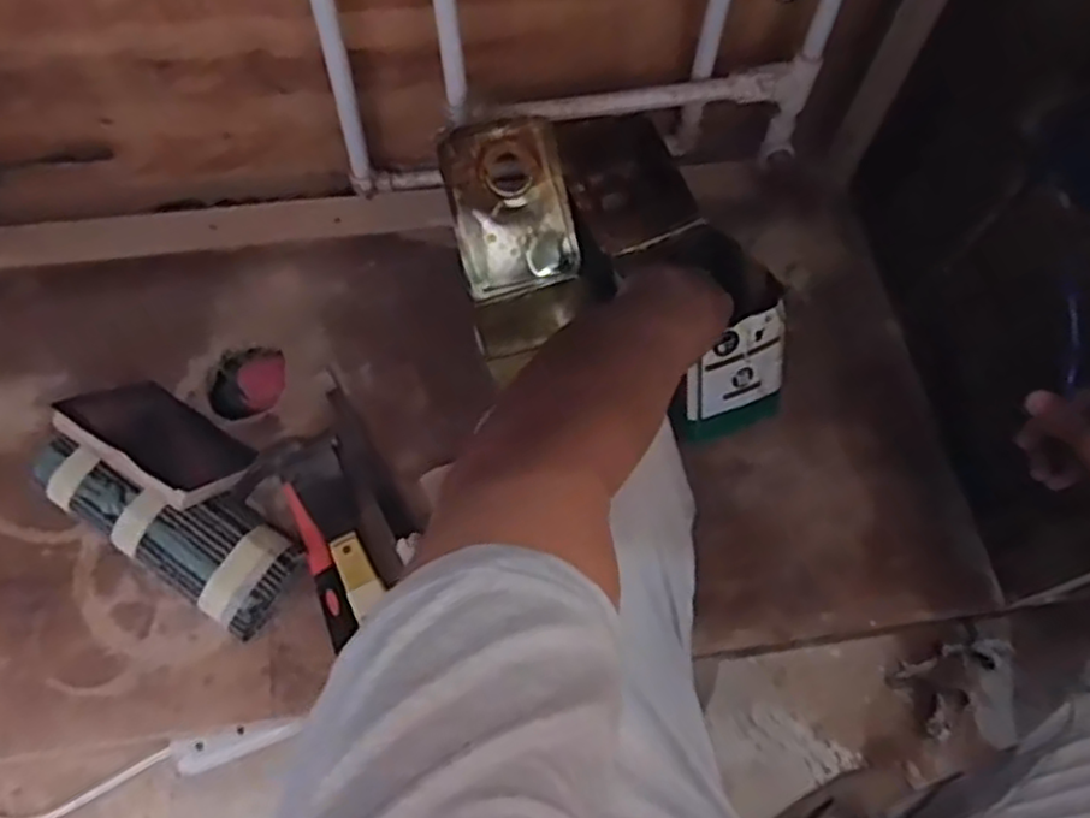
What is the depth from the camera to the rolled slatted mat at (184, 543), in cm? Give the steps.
Edges: (56, 435), (277, 596)
Actual span parallel to the image plane: about 24.7 cm
Apparent span = sqrt((277 - 56)^2 + (596 - 435)^2) = 273 px
Focal length: about 830 px
Distance from the camera = focal length * actual span / apparent span = 830 * 24.7 / 273 = 75.1 cm
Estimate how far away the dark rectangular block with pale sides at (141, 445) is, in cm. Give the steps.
Edges: (81, 394), (224, 492)
Actual span parallel to the image plane: about 15.9 cm
Apparent span = sqrt((224 - 81)^2 + (492 - 394)^2) = 173 px
Distance from the camera = focal length * actual span / apparent span = 830 * 15.9 / 173 = 76.3 cm
